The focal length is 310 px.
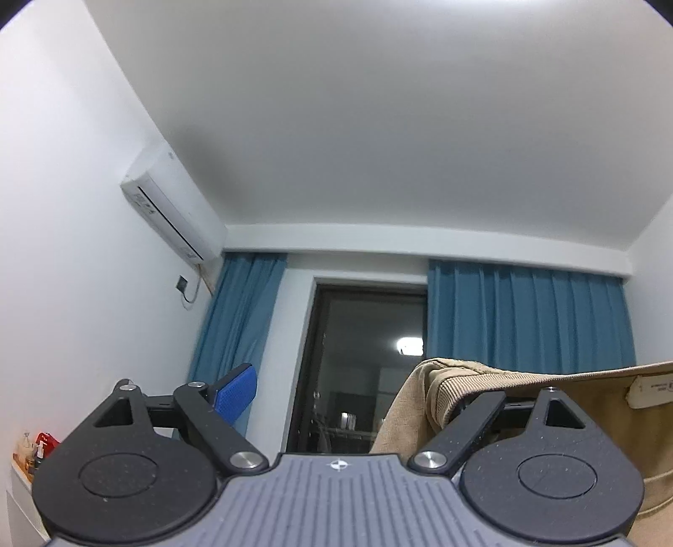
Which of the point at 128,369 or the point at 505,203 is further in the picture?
the point at 505,203

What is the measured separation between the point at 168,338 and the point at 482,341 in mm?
1918

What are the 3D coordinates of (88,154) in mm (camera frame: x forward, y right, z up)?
(1002, -1182, 654)

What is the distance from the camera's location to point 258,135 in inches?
57.13

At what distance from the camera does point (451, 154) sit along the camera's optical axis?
1377 millimetres

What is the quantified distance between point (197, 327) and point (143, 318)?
1.759 feet

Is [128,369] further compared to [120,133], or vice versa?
[128,369]

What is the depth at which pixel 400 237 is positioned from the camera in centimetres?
196.6

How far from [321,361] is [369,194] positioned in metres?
1.122

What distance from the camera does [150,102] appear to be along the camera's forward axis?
4.031ft

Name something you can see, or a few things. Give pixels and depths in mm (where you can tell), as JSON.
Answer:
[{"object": "dark window", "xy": [362, 362]}, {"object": "white label", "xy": [652, 389]}, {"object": "tan corduroy garment", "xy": [421, 404]}, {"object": "air conditioner", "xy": [173, 211], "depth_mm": 1496}]

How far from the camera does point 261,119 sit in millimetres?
1350

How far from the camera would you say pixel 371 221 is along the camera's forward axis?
78.42 inches

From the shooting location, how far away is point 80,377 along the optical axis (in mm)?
1052

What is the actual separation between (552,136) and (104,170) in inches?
85.69

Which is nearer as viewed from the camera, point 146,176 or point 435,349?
point 146,176

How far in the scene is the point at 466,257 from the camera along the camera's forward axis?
6.034 feet

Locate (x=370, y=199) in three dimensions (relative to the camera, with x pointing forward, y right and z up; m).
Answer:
(1.807, 0.190, 0.557)
